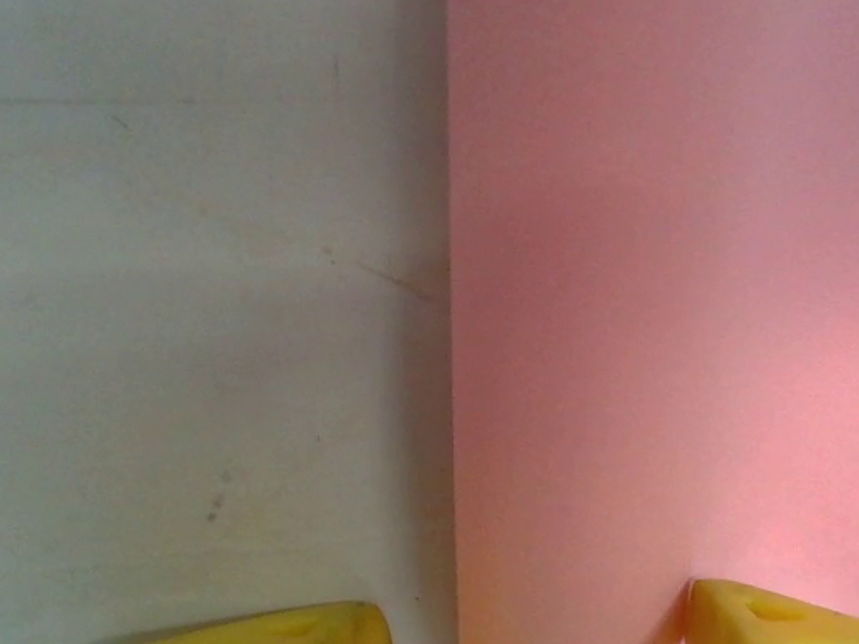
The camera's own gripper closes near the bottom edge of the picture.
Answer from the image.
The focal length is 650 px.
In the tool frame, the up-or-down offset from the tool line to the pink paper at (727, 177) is 5.8 centimeters up.
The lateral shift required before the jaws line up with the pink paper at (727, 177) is 2.7 centimeters to the right.
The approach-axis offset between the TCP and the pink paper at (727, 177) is 1.8 centimeters.
